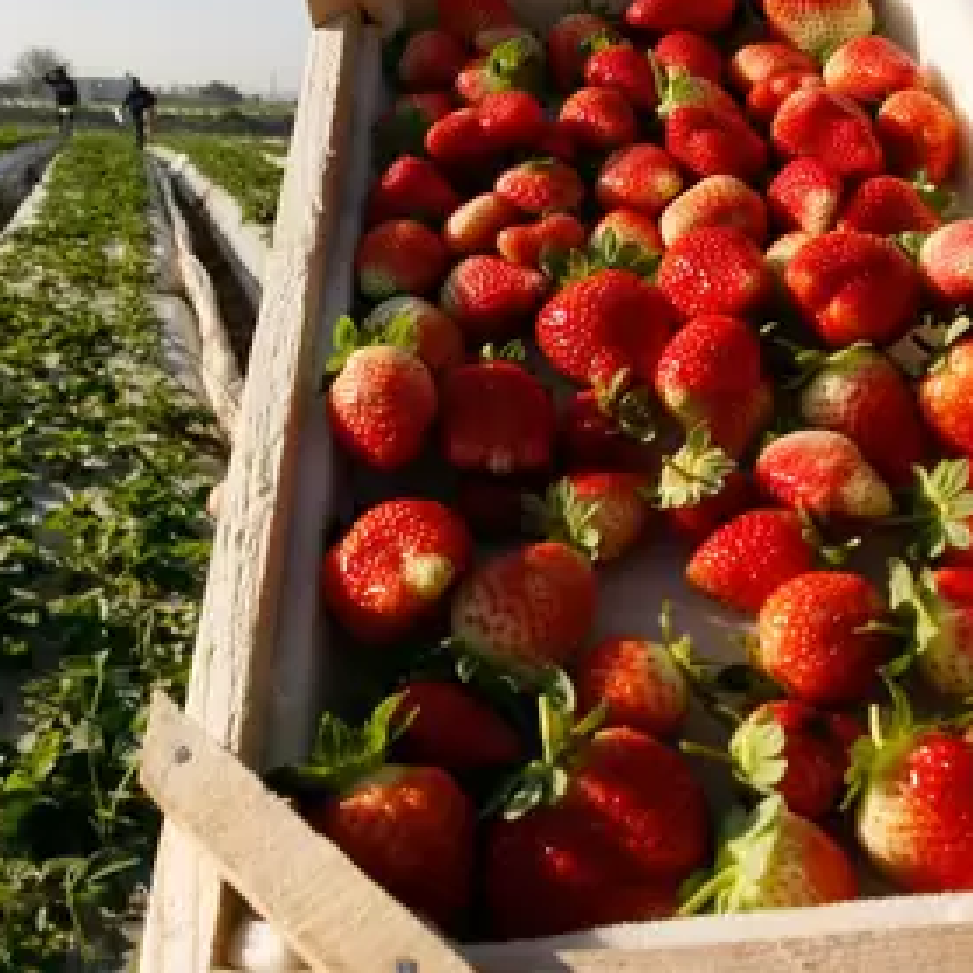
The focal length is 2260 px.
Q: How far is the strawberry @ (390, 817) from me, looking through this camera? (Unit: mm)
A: 471
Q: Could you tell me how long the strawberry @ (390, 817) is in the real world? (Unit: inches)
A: 1.9
